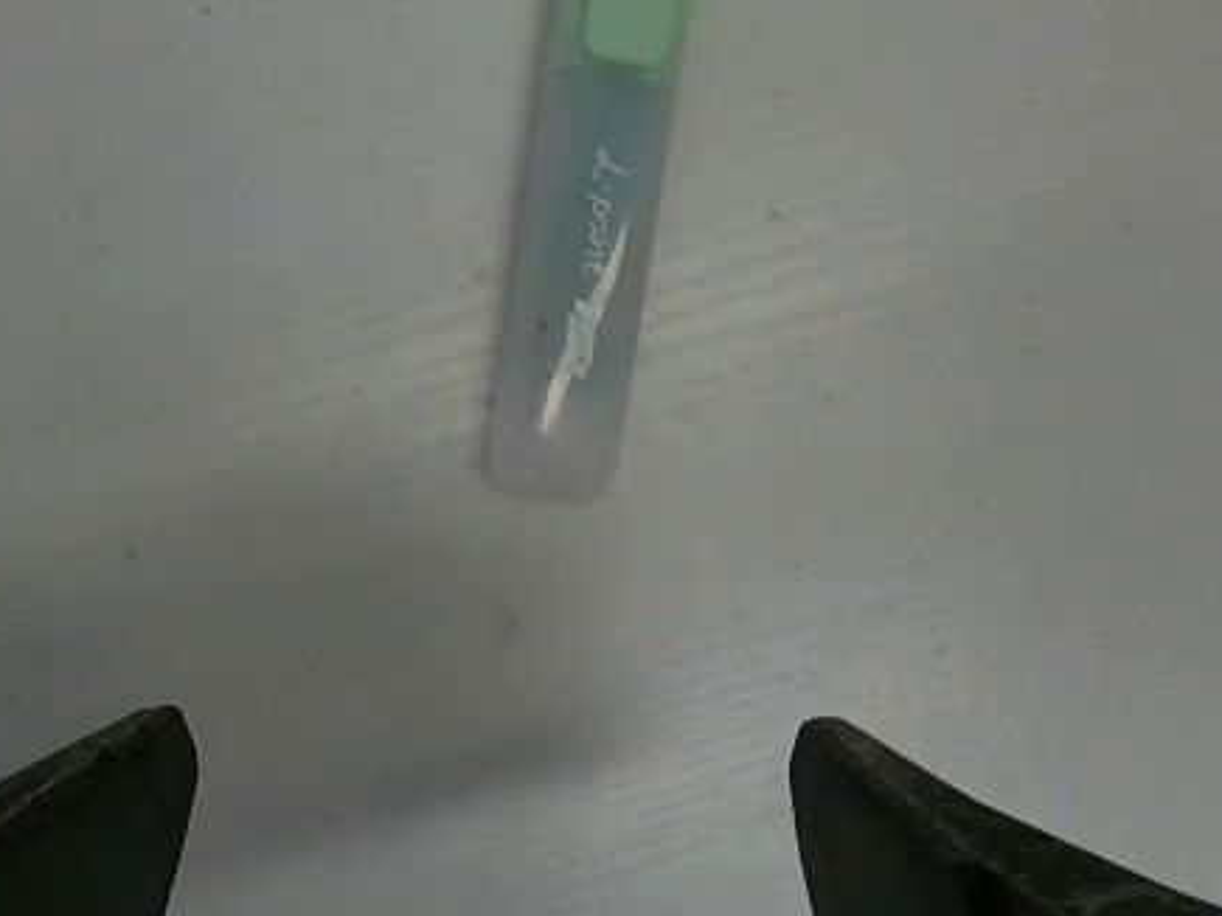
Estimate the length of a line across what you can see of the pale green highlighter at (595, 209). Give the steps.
True span: about 2.3 cm
Edges: (524, 199), (654, 219)
Span in the image = sqrt((654 - 524)^2 + (219 - 199)^2) = 132 px
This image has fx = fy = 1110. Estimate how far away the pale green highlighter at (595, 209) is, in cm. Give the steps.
Distance from the camera = focal length * true span / span in the image = 1110 * 2.3 / 132 = 19.3 cm
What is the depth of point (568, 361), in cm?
19.2
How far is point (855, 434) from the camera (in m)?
0.214
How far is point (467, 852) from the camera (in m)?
0.214
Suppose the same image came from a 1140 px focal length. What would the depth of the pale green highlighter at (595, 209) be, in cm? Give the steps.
Distance from the camera = focal length * true span / span in the image = 1140 * 2.3 / 132 = 19.9 cm
